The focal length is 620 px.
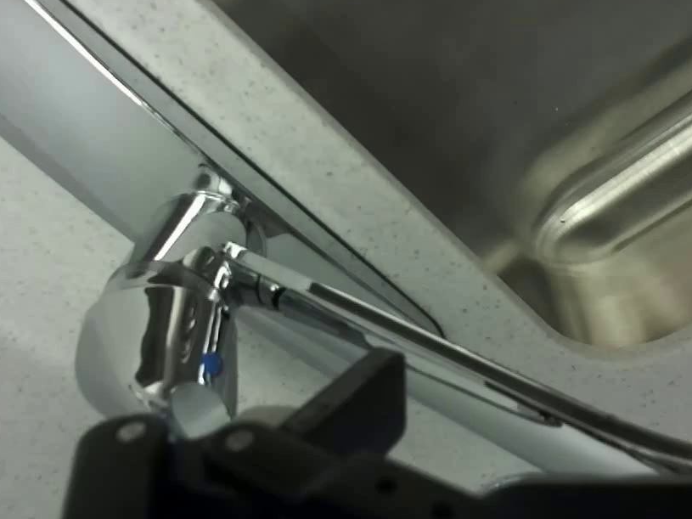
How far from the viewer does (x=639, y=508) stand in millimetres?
86

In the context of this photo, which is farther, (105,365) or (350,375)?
(105,365)

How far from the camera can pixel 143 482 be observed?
95mm

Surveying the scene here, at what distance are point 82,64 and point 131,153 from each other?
35 mm

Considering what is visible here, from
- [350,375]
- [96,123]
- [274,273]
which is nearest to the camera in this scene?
[350,375]

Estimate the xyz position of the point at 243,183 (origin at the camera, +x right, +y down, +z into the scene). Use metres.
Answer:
(-0.040, -0.030, 0.253)

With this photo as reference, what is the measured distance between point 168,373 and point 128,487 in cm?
8.9

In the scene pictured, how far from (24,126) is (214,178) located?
71 mm

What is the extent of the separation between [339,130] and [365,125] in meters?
0.14

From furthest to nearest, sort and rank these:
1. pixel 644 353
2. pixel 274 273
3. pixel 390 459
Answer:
pixel 644 353 → pixel 274 273 → pixel 390 459

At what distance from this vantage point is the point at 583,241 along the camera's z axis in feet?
1.25

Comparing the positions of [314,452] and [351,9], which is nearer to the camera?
[314,452]

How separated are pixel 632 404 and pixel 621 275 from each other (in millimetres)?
81

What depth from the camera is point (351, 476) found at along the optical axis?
93 millimetres

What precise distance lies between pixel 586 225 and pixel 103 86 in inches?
11.15

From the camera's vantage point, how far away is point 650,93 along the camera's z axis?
14.11 inches

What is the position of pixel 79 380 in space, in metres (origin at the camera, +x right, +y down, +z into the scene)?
(-0.079, 0.036, 0.197)

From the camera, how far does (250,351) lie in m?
0.33

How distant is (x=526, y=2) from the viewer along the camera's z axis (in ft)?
1.14

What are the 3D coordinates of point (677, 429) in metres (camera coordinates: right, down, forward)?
(0.178, 0.092, 0.318)

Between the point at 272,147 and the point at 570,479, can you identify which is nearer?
the point at 570,479

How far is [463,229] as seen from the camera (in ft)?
1.34

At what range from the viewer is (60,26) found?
0.23 meters
